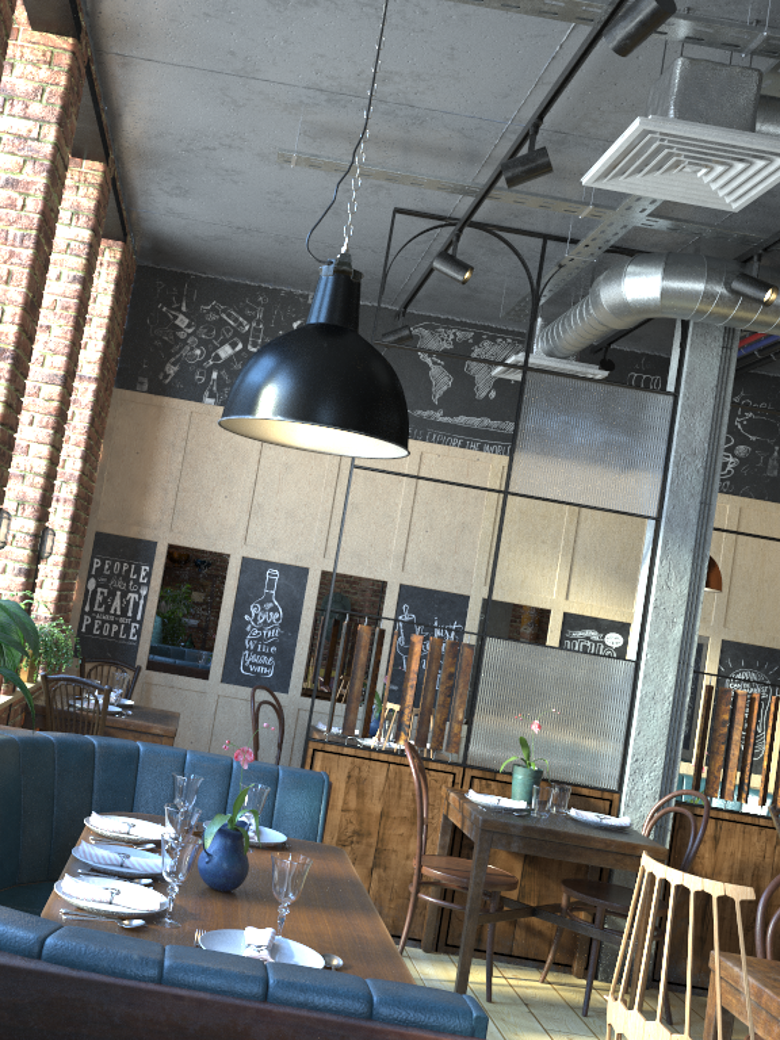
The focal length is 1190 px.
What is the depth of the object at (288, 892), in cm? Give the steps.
Edges: (281, 853), (281, 935)
Physical span ≈ 18.4 cm
Apparent span = 935 - 853 = 82 px
Depth = focal length × physical span / apparent span = 1190 × 18.4 / 82 = 267.0 cm
